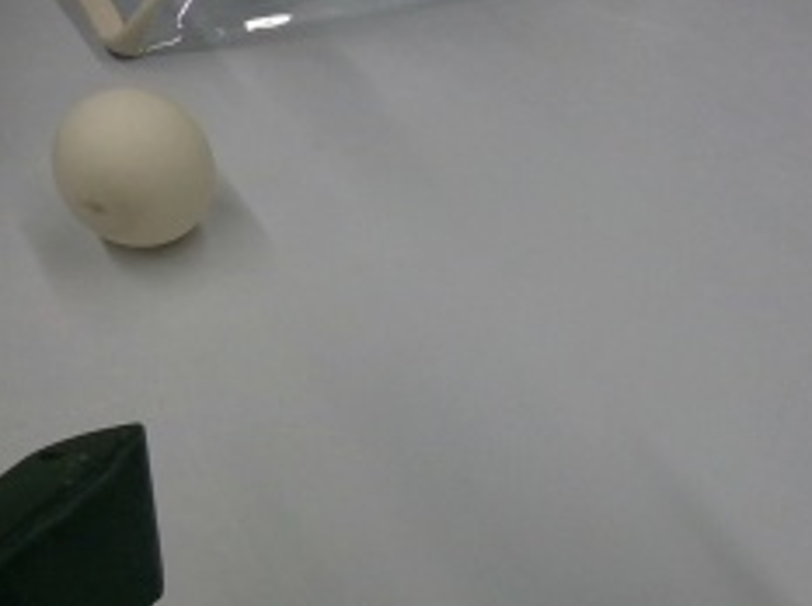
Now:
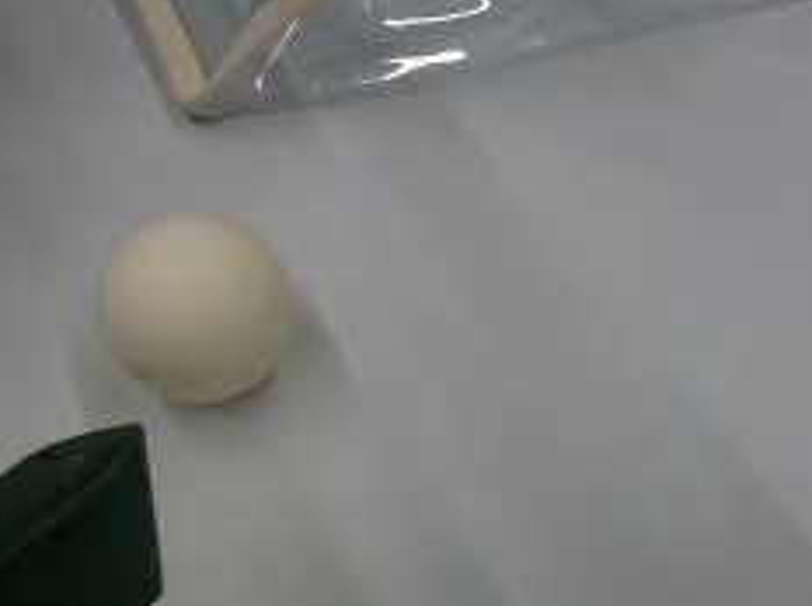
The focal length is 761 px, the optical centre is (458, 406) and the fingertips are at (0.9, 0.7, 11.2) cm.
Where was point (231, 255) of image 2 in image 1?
[166, 118]
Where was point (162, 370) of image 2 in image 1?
[111, 202]
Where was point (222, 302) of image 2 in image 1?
[159, 147]
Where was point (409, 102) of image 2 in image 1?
[302, 45]
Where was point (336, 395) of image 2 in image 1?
[257, 251]
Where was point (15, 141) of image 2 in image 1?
out of view
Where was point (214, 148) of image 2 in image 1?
[136, 78]
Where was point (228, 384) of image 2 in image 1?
[166, 221]
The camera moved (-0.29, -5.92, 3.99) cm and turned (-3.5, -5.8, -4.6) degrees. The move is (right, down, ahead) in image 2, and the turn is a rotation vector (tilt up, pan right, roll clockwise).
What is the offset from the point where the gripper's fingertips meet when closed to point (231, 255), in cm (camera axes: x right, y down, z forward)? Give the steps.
In image 1: (166, 118)
Lens distortion: small
Corrected for the turn = (166, 118) rotated by (3.5, 5.8, 4.6) degrees = (270, 54)
Shift in y = 54 - 255 = -201 px
Pixels from centre = 54 - 406 = -352 px
Depth = (focal length * move down - pixels from centre * move ahead) / shift = (761 * (-5.92) - (-352) * 3.99) / (-201) = (-4505.12 - (-1404.48)) / (-201) = -3100.64 / (-201) = 15.4 cm
Right of the camera = (x - centre x) * depth / focal length = (231 - 458) * 15.4 / 761 = -4.6 cm
Down from the camera = (y - centre y) * depth / focal length = (255 - 406) * 15.4 / 761 = -3.1 cm
Offset = (right, down, depth) - fingertips = (-4.6, -3.1, 15.4) - (0.9, 0.7, 11.2) = (-5.5, -3.8, 4.2) cm
If I closed now, would that point be between the fingertips? no
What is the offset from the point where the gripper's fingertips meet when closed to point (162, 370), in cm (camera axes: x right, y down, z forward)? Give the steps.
In image 1: (111, 202)
Lens distortion: small
Corrected for the turn = (111, 202) rotated by (3.5, 5.8, 4.6) degrees = (213, 136)
Shift in y = 136 - 370 = -234 px
Pixels from centre = 136 - 406 = -270 px
Depth = (focal length * move down - pixels from centre * move ahead) / shift = (761 * (-5.92) - (-270) * 3.99) / (-234) = (-4505.12 - (-1077.3)) / (-234) = -3427.82 / (-234) = 14.6 cm
Right of the camera = (x - centre x) * depth / focal length = (162 - 458) * 14.6 / 761 = -5.7 cm
Down from the camera = (y - centre y) * depth / focal length = (370 - 406) * 14.6 / 761 = -0.7 cm
Offset = (right, down, depth) - fingertips = (-5.7, -0.7, 14.6) - (0.9, 0.7, 11.2) = (-6.6, -1.4, 3.4) cm
If I closed now, would that point be between the fingertips? no
